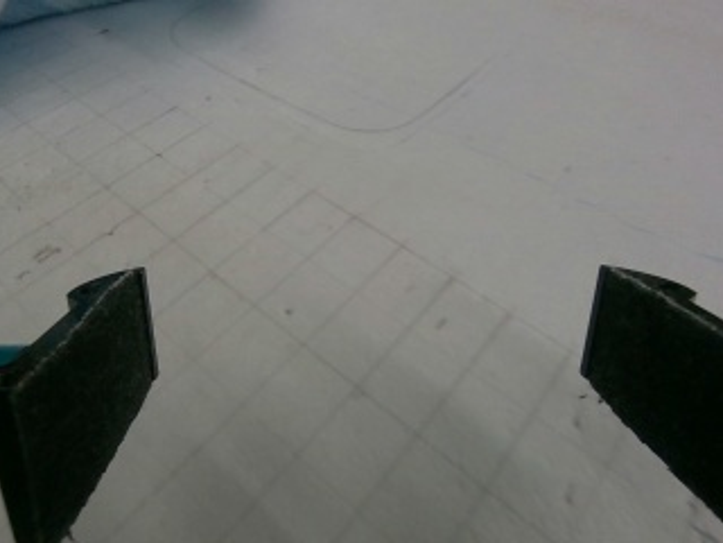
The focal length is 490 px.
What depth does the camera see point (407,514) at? 11.5 centimeters
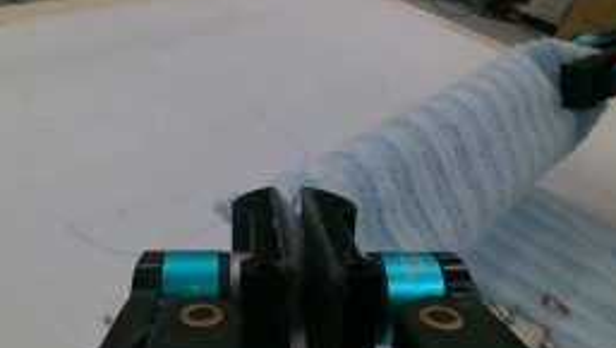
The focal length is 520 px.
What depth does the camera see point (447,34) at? 56.1 centimeters
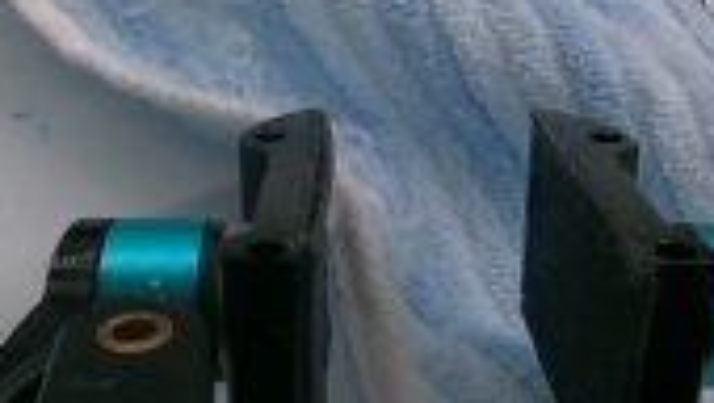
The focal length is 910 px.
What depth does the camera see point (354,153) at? 13.0 centimeters
